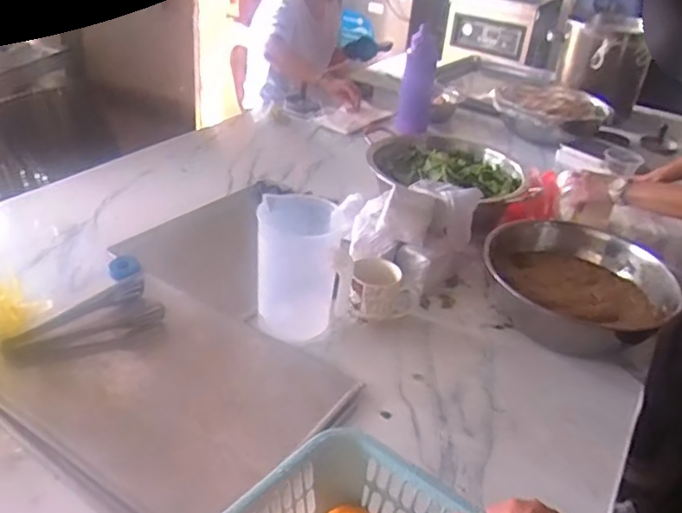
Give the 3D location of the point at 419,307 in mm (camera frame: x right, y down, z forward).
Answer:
(140, 91, 1095)

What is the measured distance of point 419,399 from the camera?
0.893m

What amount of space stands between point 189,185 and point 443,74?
138.5cm

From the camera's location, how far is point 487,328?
105.1 centimetres

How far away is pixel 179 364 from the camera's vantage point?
93.1cm

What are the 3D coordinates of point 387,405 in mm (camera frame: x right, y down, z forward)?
(67, 214, 885)

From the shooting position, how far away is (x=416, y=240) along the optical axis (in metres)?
1.076

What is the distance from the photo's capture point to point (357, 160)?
158.6cm

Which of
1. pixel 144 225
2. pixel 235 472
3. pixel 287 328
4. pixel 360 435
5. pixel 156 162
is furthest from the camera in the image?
pixel 156 162

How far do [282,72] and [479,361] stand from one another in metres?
1.453

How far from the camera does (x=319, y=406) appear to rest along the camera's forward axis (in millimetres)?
861

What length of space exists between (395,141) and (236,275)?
23.54 inches

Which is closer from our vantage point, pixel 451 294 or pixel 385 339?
pixel 385 339

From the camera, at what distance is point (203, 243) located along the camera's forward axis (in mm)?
1156

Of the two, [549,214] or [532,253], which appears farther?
[549,214]

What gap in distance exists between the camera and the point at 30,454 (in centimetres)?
75.1

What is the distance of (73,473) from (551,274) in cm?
80.7

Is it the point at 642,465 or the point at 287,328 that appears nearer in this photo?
the point at 287,328

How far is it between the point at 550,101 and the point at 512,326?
979 mm

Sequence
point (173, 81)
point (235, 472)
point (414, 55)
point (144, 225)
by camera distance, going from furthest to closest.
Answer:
1. point (173, 81)
2. point (414, 55)
3. point (144, 225)
4. point (235, 472)

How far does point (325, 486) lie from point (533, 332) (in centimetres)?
51.0

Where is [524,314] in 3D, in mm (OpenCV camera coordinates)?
(304, 95, 1012)

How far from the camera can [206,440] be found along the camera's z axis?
80.9cm
